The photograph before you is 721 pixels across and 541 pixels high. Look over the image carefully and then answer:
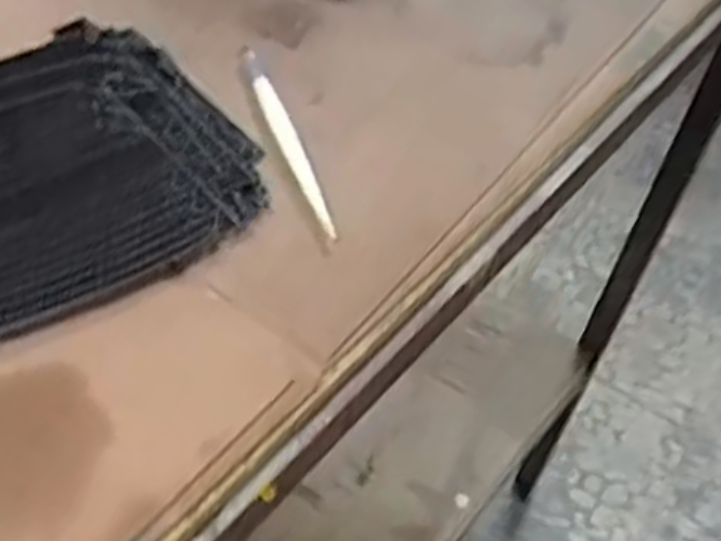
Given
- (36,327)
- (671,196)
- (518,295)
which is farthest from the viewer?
(518,295)

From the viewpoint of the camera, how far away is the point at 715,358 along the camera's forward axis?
4.442ft

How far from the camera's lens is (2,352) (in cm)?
40.2

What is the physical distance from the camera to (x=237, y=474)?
394 millimetres

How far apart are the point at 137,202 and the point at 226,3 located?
0.173 m

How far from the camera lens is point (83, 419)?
393mm

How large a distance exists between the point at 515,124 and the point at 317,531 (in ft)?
1.580

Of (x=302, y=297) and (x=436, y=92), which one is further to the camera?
(x=436, y=92)

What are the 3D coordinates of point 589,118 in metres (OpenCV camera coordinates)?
(0.109, -0.074, 0.528)

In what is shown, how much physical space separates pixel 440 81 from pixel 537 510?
0.783m

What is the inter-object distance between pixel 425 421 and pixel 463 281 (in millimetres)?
522

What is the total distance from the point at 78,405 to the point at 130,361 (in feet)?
0.092

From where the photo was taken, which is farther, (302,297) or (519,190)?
(519,190)

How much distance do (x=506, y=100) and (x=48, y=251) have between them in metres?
0.258

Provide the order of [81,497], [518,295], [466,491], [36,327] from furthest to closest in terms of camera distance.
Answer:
[518,295], [466,491], [36,327], [81,497]

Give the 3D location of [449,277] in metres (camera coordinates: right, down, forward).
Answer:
(0.039, 0.003, 0.482)

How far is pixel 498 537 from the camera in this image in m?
1.206

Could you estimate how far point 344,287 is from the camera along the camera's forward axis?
460mm

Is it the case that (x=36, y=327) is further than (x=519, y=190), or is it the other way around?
(x=519, y=190)

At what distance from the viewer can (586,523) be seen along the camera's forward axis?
1230 mm

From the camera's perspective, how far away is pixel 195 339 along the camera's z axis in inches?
16.71

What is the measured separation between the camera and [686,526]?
1.237 meters

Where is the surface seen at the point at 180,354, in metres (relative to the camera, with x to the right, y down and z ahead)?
(-0.073, 0.034, 0.419)
